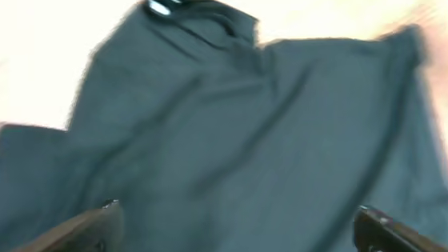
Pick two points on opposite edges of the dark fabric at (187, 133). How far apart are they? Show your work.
Physical span ≈ 56.4 cm
Edges: (0, 133), (432, 133)
Span in the image = 432 - 0 = 432 px
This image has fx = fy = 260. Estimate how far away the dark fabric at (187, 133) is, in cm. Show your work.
Distance = focal length * physical span / span in the image = 260 * 56.4 / 432 = 33.9 cm
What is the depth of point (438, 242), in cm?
37.9
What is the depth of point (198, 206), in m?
0.28
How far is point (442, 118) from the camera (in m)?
0.43
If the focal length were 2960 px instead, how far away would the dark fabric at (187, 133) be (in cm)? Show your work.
Distance = focal length * physical span / span in the image = 2960 * 56.4 / 432 = 386.4 cm
